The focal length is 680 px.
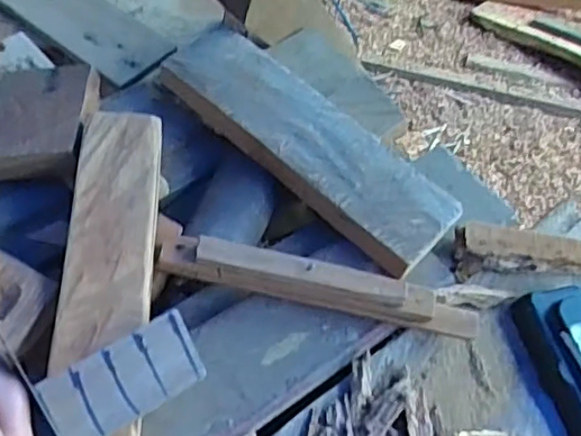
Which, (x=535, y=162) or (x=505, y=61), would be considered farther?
(x=505, y=61)

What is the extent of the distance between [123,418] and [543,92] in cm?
132.8

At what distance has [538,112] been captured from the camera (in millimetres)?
1440

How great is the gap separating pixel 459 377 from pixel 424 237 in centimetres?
8.7

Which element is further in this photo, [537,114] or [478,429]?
[537,114]

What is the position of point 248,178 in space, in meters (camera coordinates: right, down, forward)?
(-0.029, -0.027, 0.464)

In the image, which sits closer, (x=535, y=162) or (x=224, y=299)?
(x=224, y=299)

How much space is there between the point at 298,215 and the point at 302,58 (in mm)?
145

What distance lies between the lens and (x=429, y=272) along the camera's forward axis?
444 millimetres

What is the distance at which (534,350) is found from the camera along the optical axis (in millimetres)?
424

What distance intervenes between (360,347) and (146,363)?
5.21 inches

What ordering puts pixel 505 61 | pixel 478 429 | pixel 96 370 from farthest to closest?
pixel 505 61 → pixel 478 429 → pixel 96 370

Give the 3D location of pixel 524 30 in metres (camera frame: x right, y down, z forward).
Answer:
(0.515, -0.413, 1.514)

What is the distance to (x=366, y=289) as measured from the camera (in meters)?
0.392

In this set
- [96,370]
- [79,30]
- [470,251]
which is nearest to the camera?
[96,370]

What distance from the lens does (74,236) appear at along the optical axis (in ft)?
1.287

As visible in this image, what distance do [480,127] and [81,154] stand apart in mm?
1141

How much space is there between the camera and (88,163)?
1.368 ft

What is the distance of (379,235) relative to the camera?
42.5cm

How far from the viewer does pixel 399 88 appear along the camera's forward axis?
1.462m

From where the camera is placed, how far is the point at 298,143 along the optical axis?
0.454 metres

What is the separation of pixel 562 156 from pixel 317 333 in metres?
1.133

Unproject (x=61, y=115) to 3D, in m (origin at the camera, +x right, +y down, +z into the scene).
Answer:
(-0.150, -0.067, 0.438)
